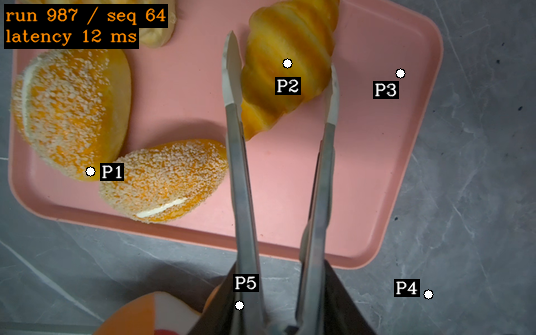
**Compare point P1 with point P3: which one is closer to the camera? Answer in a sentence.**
In the depth comparison of point P1 and point P3, the closer one is point P1.

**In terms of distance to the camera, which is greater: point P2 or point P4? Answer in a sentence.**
Between point P2 and point P4, the one lying at greater depth is point P4.

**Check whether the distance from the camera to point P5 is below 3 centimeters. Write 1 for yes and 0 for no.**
0

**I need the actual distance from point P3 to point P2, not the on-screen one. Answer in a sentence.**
The actual distance between point P3 and point P2 is close to 14 centimeters.

